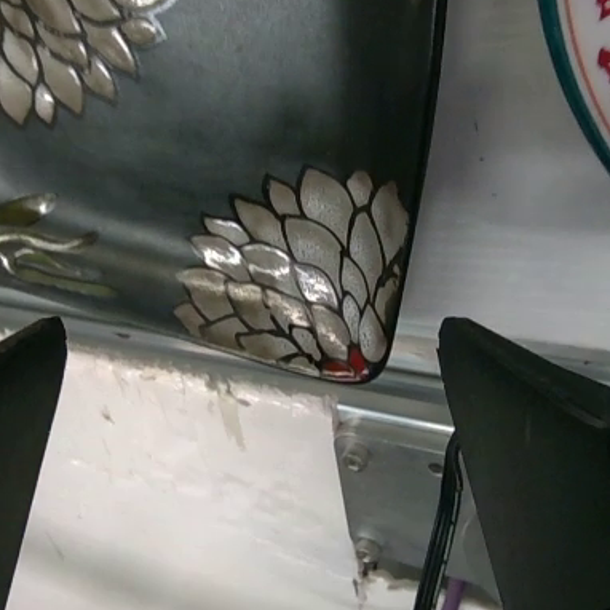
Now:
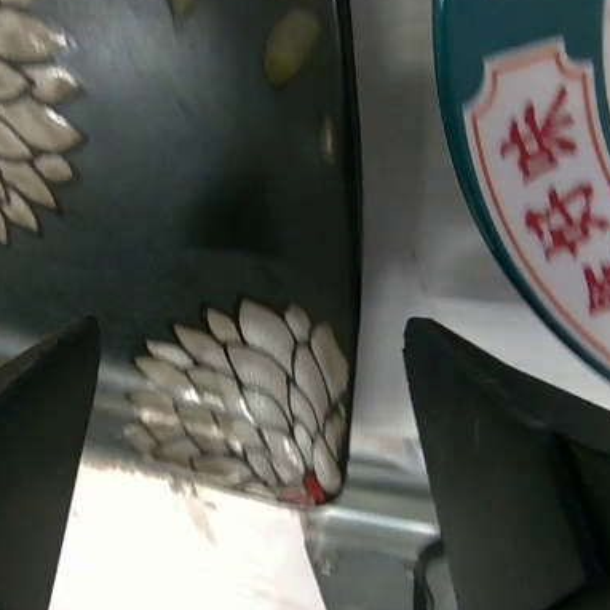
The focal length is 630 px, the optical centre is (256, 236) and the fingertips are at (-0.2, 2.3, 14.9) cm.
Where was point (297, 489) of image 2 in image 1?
[340, 363]
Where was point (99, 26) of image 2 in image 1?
out of view
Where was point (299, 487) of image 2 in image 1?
[342, 361]
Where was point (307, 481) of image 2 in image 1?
[351, 354]
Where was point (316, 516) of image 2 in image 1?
[348, 417]
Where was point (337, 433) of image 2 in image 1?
[388, 296]
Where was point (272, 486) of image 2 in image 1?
[315, 360]
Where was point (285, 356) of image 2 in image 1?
[342, 227]
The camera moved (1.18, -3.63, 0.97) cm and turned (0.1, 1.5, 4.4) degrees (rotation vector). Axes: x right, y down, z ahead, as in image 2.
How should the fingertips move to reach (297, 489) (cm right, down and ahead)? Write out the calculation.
Match in image 1: (340, 363)
Lens distortion: small
With the camera's turn undone = (340, 363) rotated by (-0.1, -1.5, -4.4) degrees = (333, 358)
Shift in y = 358 - 489 = -131 px
Pixels from centre = 358 - 236 = 122 px
Depth = (focal length * move down - pixels from centre * move ahead) / shift = (630 * (-3.63) - 122 * 0.97) / (-131) = (-2286.9 - 118.34) / (-131) = -2405.24 / (-131) = 18.4 cm
Right of the camera = (x - centre x) * depth / focal length = (297 - 256) * 18.4 / 630 = 1.2 cm
Down from the camera = (y - centre y) * depth / focal length = (489 - 236) * 18.4 / 630 = 7.4 cm
Offset = (right, down, depth) - fingertips = (1.2, 7.4, 18.4) - (-0.2, 2.3, 14.9) = (1.4, 5.1, 3.5) cm
Is that point where the fingertips would close? no
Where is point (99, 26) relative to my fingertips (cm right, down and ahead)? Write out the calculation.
Match in image 1: out of view, so can't triangulate
Estimated depth ~ 13.8 cm
Right of the camera = (x - centre x) * depth / focal length = (99 - 256) * 13.8 / 630 = -3.4 cm
Down from the camera = (y - centre y) * depth / focal length = (26 - 236) * 13.8 / 630 = -4.6 cm
Offset = (right, down, depth) - fingertips = (-3.4, -4.6, 13.8) - (-0.2, 2.3, 14.9) = (-3.2, -6.9, -1.1) cm
Is that point where the fingertips would close? no
